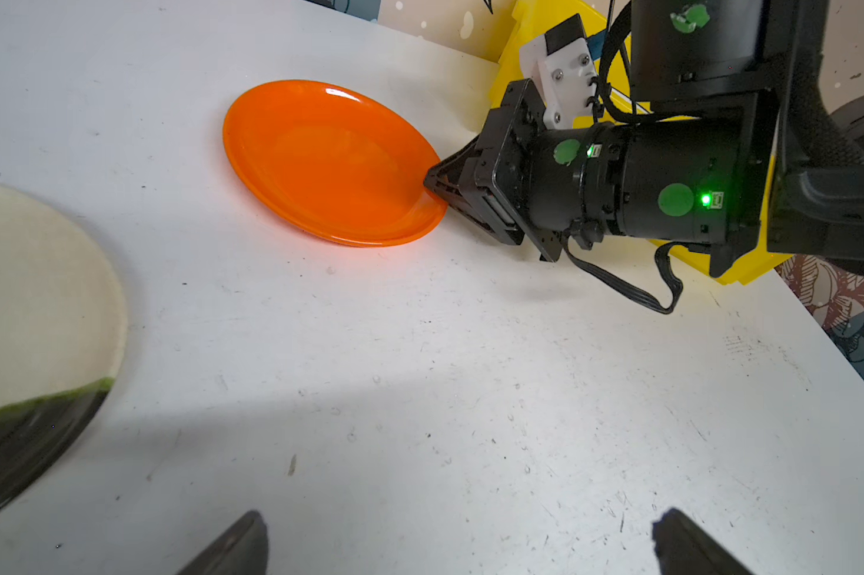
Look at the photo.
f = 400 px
Operator: Is it an upward or downward move in the gripper's image to point at the orange plate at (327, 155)?
Robot: up
Operator: How far forward along the gripper's pointing direction does the orange plate sit relative to the gripper's fingertips?
Robot: 23.7 cm
Operator: Determine whether the orange plate is positioned to the right of the gripper in the frame. (yes/no)
Robot: no
